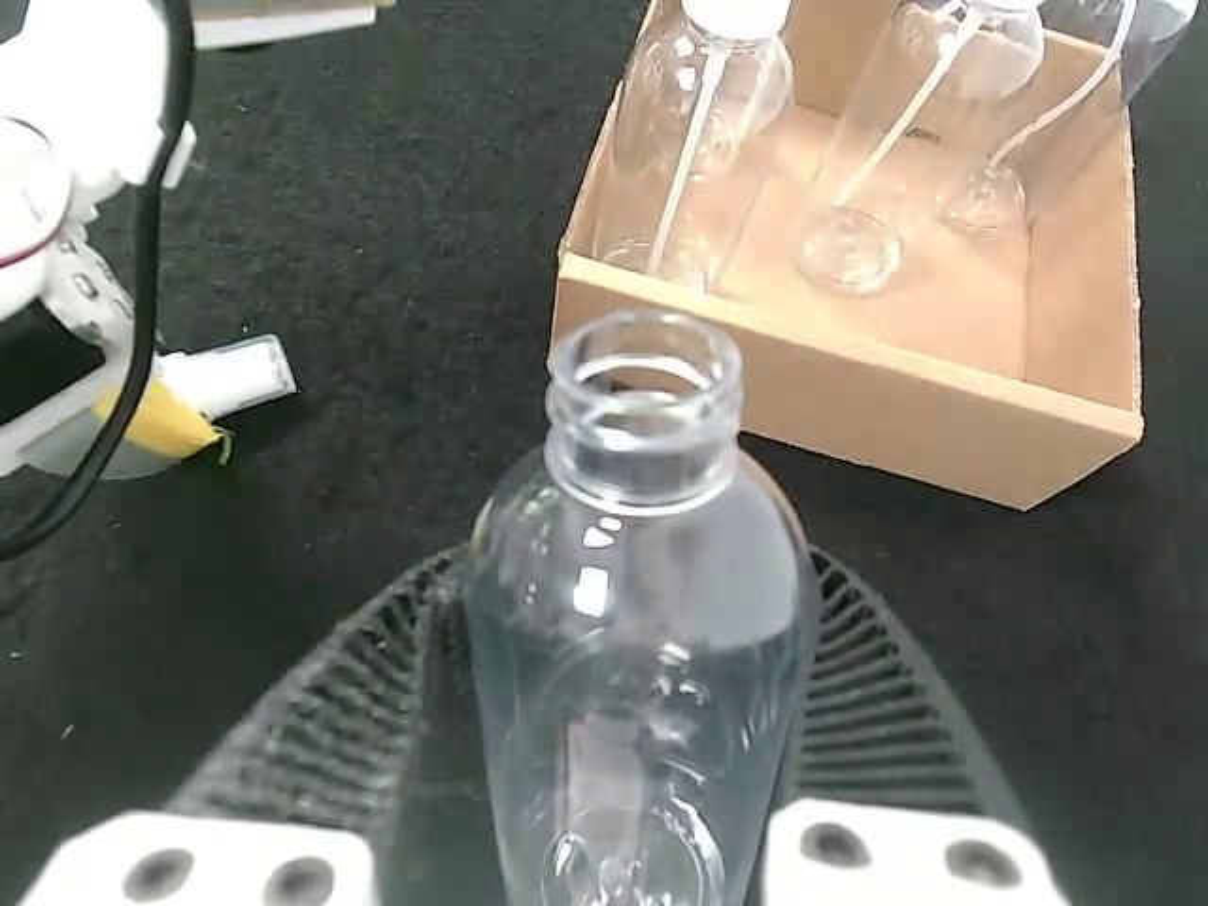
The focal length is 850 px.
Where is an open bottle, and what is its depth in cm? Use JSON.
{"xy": [640, 680], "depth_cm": 10.5}
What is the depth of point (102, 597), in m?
0.22
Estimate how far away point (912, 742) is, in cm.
9.0
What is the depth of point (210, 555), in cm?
22.9
